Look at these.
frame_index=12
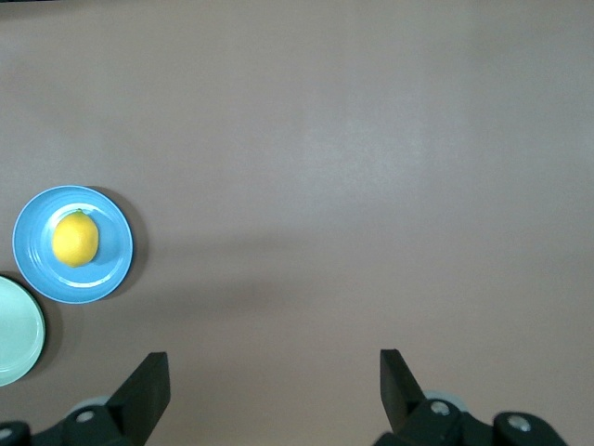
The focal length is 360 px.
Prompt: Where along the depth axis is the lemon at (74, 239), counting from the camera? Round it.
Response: ~0.55 metres

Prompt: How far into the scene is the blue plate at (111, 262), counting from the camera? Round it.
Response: ~0.60 metres

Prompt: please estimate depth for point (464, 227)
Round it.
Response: ~0.61 metres

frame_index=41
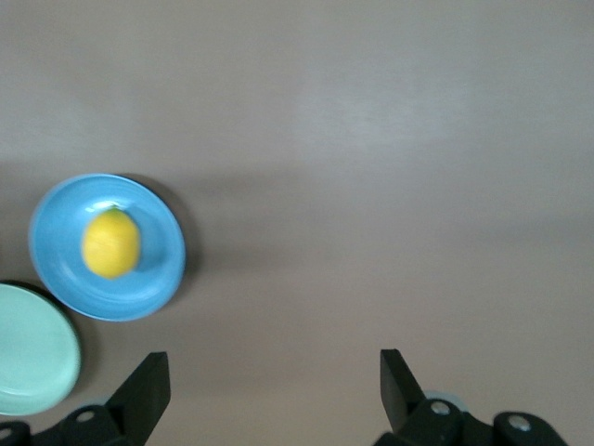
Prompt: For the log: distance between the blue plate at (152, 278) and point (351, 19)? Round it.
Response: ~0.41 metres

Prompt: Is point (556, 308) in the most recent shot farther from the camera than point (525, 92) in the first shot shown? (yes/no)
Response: no

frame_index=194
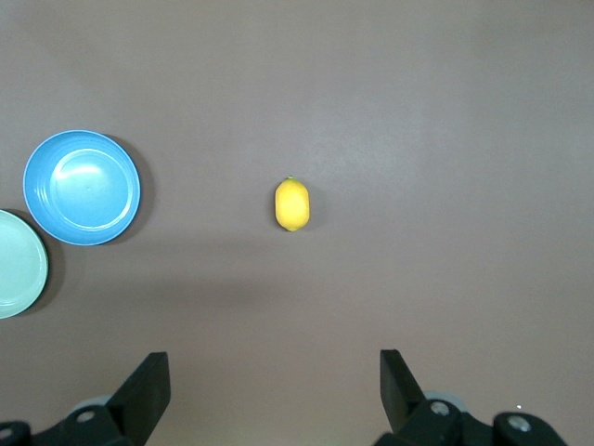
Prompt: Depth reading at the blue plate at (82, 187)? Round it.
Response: ~0.62 metres

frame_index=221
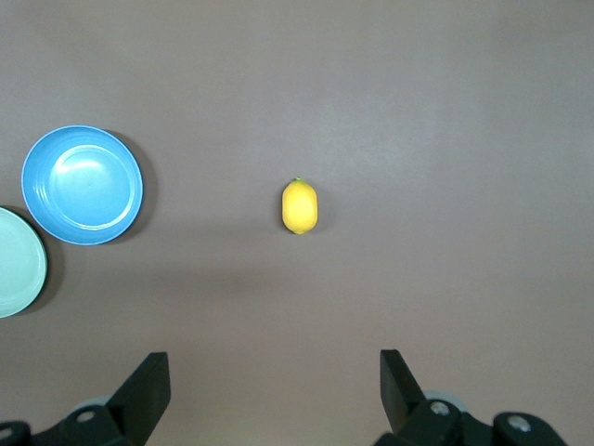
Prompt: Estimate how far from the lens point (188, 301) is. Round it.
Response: ~0.64 metres

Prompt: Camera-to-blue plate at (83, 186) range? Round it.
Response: ~0.60 metres

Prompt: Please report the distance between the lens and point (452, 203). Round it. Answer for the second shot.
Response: ~0.47 metres

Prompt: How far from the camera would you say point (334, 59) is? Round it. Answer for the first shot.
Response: ~0.59 metres

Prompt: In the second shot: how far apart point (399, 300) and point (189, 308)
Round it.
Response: ~0.29 metres

